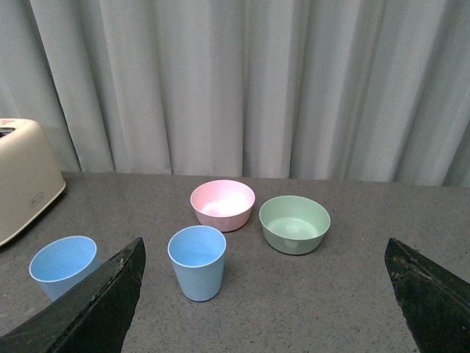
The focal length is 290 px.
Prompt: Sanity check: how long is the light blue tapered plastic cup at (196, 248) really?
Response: 100mm

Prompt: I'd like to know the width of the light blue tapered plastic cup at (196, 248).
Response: 64mm

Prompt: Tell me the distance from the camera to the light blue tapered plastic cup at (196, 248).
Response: 428mm

